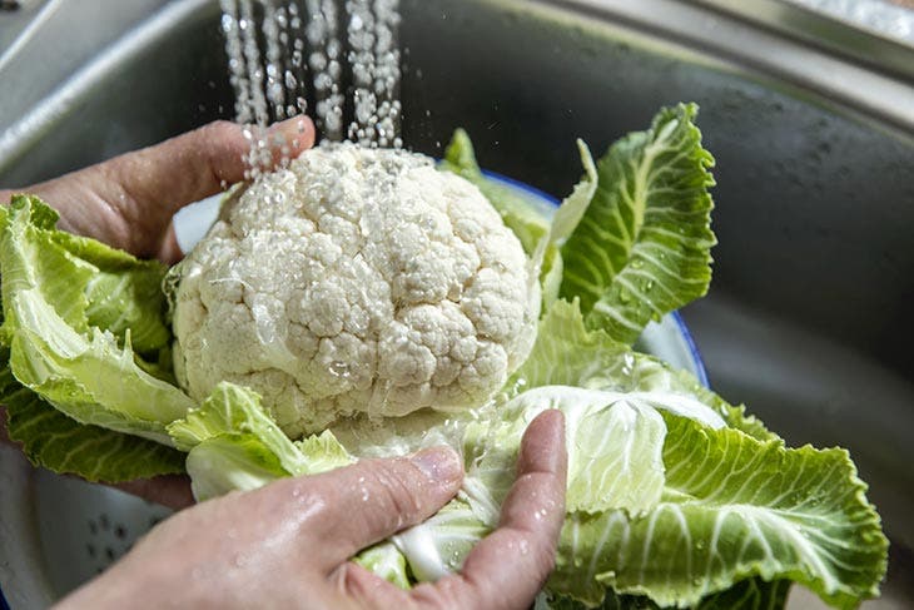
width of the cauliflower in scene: 0.14 m
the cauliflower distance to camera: 0.58 m
